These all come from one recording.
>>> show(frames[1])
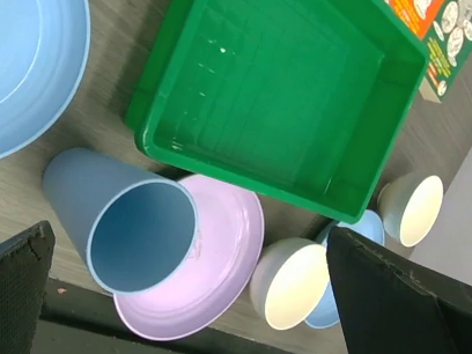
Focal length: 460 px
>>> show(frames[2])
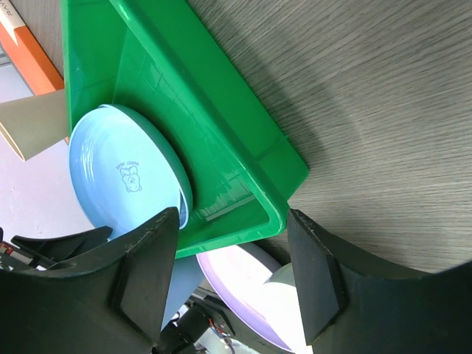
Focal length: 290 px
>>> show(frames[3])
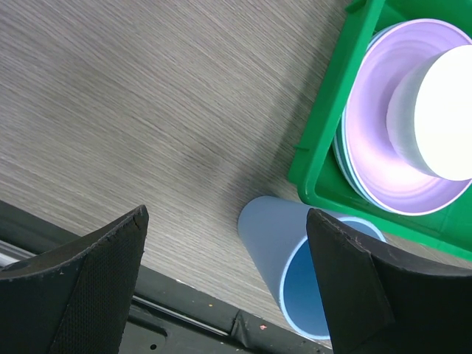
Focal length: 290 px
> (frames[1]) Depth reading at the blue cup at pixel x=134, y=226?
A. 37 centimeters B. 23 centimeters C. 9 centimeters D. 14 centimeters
A
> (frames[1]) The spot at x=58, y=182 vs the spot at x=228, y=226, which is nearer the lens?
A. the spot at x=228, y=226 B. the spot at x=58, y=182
B
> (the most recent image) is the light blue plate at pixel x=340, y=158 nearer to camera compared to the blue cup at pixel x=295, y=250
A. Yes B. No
B
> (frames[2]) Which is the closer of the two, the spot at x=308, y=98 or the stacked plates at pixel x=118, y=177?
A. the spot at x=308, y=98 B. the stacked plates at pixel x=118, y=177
A
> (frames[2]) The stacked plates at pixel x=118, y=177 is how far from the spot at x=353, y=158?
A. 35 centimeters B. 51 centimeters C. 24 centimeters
A
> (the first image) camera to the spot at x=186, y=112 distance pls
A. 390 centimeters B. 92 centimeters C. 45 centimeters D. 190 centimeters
C
